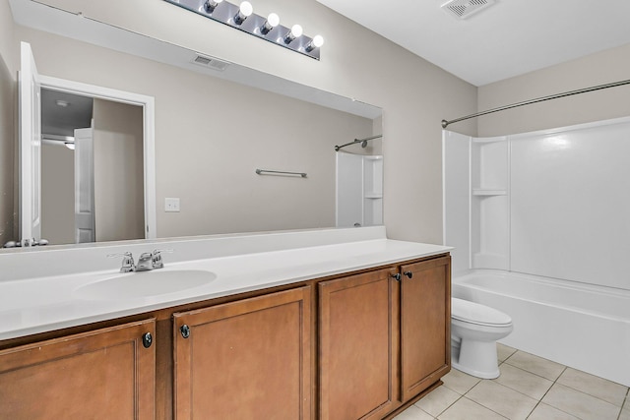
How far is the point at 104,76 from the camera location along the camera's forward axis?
4.35ft

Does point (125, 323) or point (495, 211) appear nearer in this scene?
point (125, 323)

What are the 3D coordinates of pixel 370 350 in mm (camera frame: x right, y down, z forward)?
(259, 655, 1453)

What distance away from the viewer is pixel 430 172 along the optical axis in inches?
109

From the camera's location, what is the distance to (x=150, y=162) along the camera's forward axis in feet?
4.70

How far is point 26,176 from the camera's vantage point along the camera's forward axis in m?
1.17

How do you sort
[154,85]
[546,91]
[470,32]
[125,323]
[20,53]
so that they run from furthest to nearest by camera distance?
[546,91], [470,32], [154,85], [20,53], [125,323]

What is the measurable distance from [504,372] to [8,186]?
9.28ft

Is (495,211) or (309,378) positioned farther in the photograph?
(495,211)

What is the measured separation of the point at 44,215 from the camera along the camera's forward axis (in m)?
1.23

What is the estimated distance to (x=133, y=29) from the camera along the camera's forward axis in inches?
54.9

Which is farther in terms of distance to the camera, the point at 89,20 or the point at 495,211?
the point at 495,211

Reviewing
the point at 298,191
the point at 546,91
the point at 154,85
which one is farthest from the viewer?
the point at 546,91

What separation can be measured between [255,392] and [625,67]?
3503 mm

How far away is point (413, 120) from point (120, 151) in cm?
216

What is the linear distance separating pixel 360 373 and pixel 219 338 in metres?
0.74

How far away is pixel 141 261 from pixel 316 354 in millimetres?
791

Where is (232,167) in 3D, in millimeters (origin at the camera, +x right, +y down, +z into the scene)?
(-439, -226, 1669)

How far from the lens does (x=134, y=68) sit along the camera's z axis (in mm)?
1397

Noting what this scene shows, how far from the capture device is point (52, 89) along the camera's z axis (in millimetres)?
1233

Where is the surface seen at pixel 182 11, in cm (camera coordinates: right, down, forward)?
(-64, -97, 152)

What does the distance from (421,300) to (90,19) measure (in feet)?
6.66

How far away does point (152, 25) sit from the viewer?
4.72 ft
